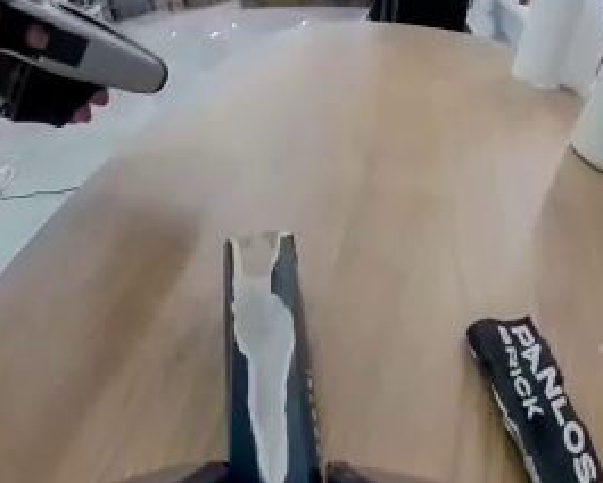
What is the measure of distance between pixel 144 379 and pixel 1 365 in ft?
0.310

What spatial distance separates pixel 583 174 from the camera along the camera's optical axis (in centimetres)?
25.4

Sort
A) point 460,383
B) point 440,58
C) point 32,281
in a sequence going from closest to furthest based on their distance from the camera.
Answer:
1. point 460,383
2. point 32,281
3. point 440,58

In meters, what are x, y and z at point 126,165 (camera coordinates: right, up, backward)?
(-0.147, 0.069, -0.275)

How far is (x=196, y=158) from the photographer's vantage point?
0.273 meters

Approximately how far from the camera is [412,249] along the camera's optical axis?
0.195 m

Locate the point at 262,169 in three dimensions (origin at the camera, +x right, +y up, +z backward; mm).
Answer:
(-28, 53, -256)

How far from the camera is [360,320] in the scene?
0.163 m

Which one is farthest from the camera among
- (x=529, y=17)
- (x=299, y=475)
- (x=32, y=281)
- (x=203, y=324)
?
(x=529, y=17)

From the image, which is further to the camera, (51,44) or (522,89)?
(522,89)

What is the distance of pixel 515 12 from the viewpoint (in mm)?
1145

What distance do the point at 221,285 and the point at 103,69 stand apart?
0.153 metres

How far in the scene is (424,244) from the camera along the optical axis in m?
0.197

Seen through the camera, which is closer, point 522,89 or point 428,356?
point 428,356

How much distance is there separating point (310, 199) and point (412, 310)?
0.101 m

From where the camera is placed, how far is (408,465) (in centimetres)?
11.4

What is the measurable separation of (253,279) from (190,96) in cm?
31.4

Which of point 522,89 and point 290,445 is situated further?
point 522,89

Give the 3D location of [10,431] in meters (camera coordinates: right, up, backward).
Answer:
(-0.143, -0.088, -0.119)

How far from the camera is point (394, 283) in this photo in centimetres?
17.8

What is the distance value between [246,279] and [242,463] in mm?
67

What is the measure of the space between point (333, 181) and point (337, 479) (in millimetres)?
192

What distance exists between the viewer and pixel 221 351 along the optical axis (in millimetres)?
152
